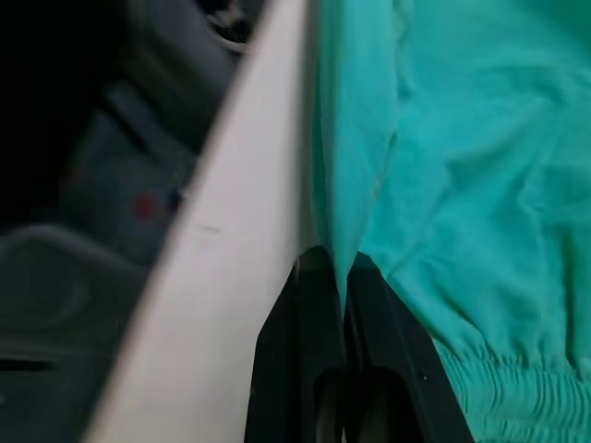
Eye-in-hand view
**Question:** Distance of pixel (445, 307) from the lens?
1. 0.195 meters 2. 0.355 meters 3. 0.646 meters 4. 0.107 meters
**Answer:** 4.

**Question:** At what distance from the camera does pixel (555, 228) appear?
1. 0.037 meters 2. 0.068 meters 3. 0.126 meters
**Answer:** 3.

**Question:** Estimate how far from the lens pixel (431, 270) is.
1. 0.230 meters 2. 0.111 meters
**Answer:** 2.

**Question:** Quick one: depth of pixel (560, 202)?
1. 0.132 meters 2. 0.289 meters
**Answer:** 1.

